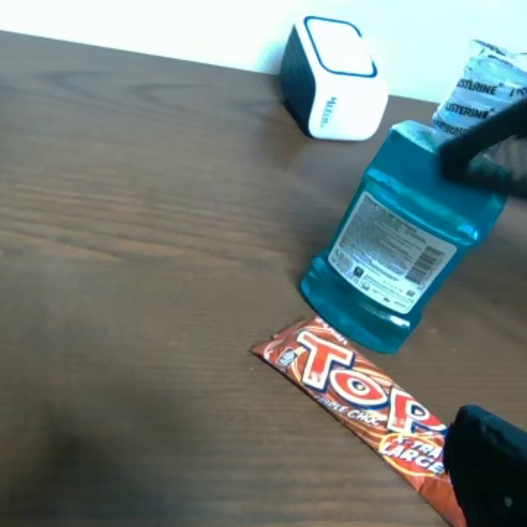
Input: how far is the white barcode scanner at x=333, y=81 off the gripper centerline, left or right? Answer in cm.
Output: right 11.6 cm
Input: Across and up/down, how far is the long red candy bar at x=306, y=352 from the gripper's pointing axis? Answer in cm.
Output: right 5.5 cm, down 9.9 cm
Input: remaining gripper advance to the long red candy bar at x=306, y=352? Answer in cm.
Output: 16.1 cm
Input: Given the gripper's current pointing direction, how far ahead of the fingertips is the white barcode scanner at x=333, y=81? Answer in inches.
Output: 16.8 in
